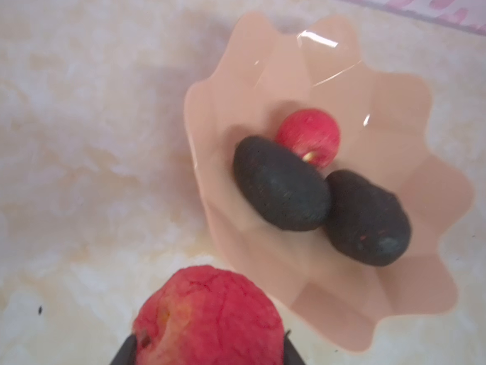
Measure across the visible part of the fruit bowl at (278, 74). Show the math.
True size ≈ 24.4 cm
Edge pixels: (254, 12), (387, 316)
Apparent size = √((387 − 254)² + (316 − 12)²) = 332 px
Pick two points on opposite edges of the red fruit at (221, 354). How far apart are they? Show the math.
True size ≈ 4.1 cm
Edge pixels: (136, 354), (282, 354)
Apparent size = 282 − 136 = 146 px
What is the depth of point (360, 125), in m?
0.28
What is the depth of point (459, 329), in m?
0.28
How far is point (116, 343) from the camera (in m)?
0.20
